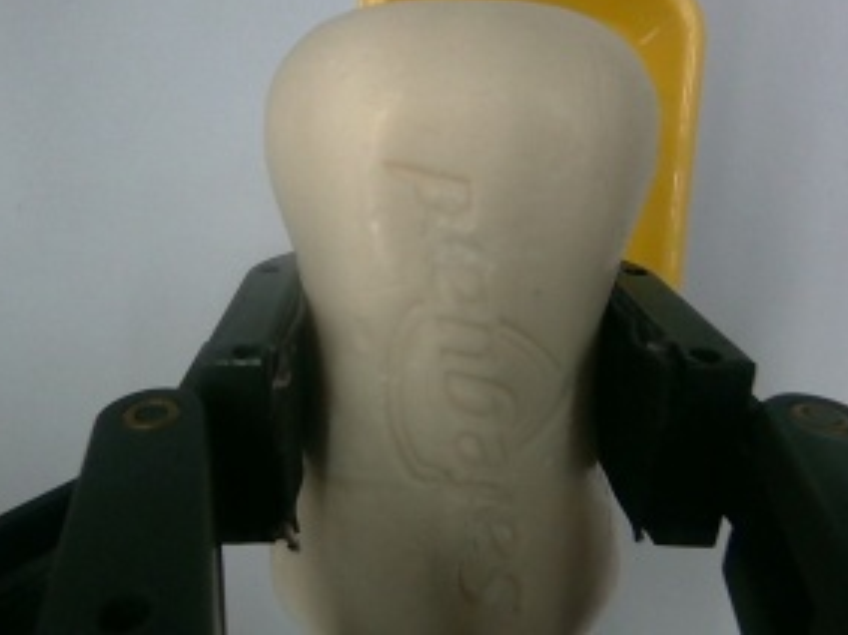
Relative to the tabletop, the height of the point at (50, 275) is 0.0 cm.
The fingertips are 9.5 cm off the tabletop.
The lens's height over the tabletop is 20.7 cm.
